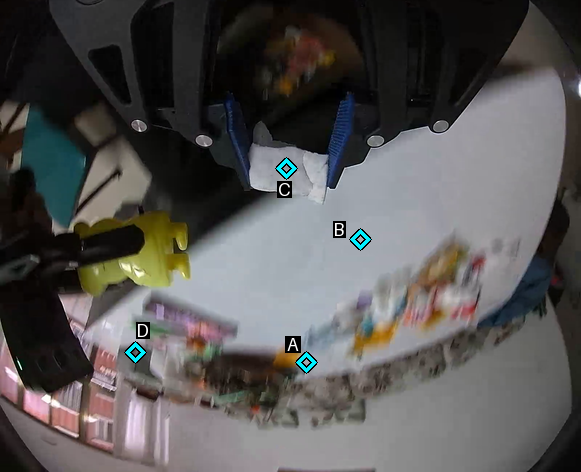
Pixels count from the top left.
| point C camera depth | 11.3 cm |
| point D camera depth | 47.3 cm |
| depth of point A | 57.9 cm |
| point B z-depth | 23.9 cm |
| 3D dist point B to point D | 66.6 cm |
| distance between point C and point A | 62.0 cm |
